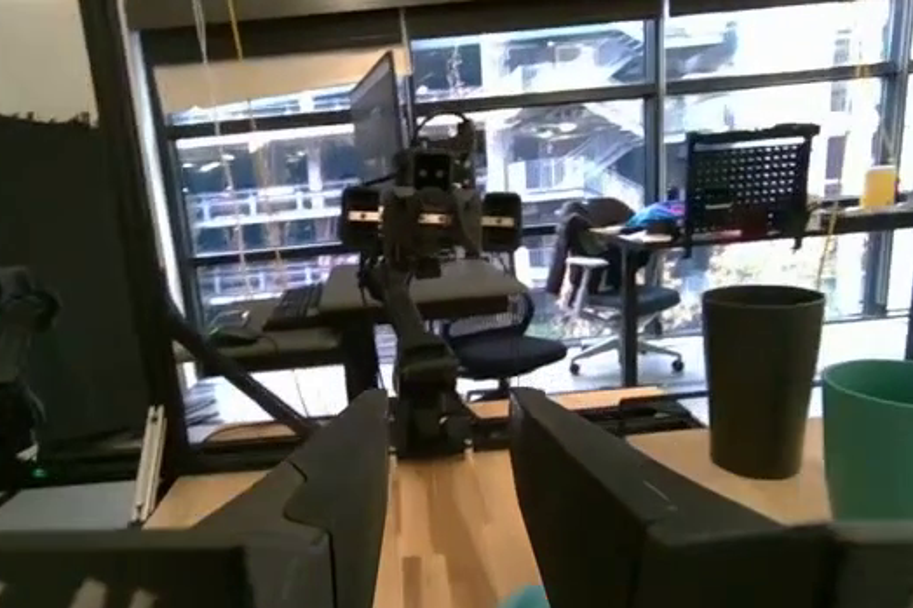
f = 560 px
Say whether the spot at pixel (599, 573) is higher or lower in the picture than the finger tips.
In the picture, the spot at pixel (599, 573) appears lower than the finger tips.

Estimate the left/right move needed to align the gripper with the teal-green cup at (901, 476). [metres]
Probably 0.24 metres to the right.

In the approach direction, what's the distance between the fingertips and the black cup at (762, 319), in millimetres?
I'd say 249 millimetres.

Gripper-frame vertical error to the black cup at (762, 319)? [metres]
The gripper should go 0.08 metres down.

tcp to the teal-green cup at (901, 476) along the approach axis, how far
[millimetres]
The teal-green cup at (901, 476) is 137 millimetres ahead.

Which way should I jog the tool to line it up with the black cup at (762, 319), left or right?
The answer is right.

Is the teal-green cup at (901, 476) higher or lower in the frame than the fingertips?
In the frame, the teal-green cup at (901, 476) appears lower than the fingertips.

